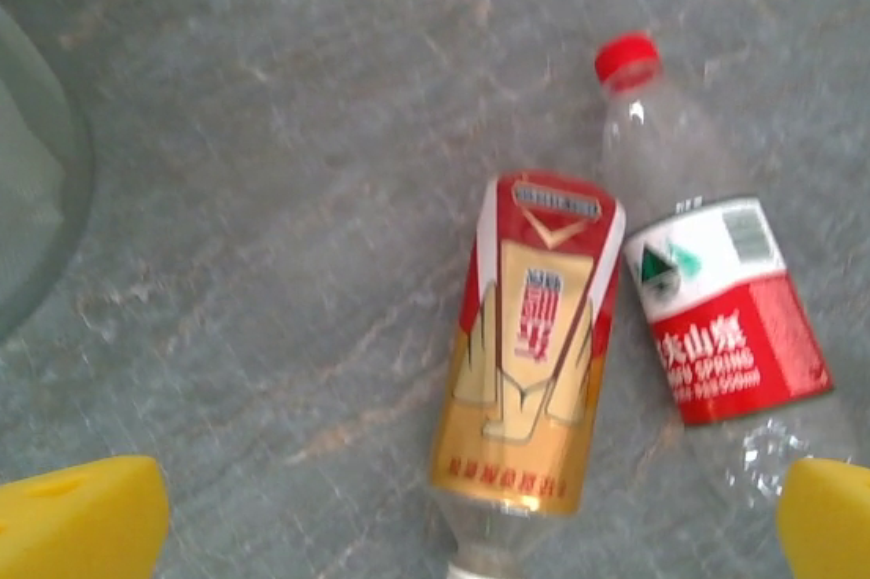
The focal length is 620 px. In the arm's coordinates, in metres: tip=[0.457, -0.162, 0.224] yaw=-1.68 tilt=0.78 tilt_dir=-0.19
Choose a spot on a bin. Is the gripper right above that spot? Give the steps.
Bin: pixel (8, 178)
Where the gripper would land: (448, 474)
Error right in the image ≈ -0.194 m
Error up in the image ≈ 0.125 m
Image right, in the arm's axes = (cos(yaw), sin(yaw)) = (cos(-1.68), sin(-1.68)) = (-0.109, -0.994)
Image up, in the arm's axes = (-sin(yaw), cos(yaw)) = (0.994, -0.109)
Move = error right · image right + error up · image up = -0.194 · (-0.109, -0.994) + 0.125 · (0.994, -0.109) = (0.145, 0.179) m
Goal = tip + move = (0.457, -0.162) + (0.145, 0.179) = (0.602, 0.017) m
Distance to move = √(0.145² + 0.179²) = 0.230 m
Lined up (within 0.02 m)? 0.230 ≥ 0.02, so no
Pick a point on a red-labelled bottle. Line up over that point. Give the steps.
Red-labelled bottle: pixel (729, 343)
Where the gripper would land: (448, 474)
Error right in the image ≈ 0.116 m
Error up in the image ≈ 0.049 m
Image right, in the arm's axes = (cos(yaw), sin(yaw)) = (cos(-1.68), sin(-1.68)) = (-0.109, -0.994)
Image up, in the arm's axes = (-sin(yaw), cos(yaw)) = (0.994, -0.109)
Move = error right · image right + error up · image up = 0.116 · (-0.109, -0.994) + 0.049 · (0.994, -0.109) = (0.036, -0.121) m
Goal = tip + move = (0.457, -0.162) + (0.036, -0.121) = (0.493, -0.283) m
Distance to move = √(0.036² + (-0.121)²) = 0.126 m
Lined up before the move (within 0.02 m)? 0.126 ≥ 0.02, so no
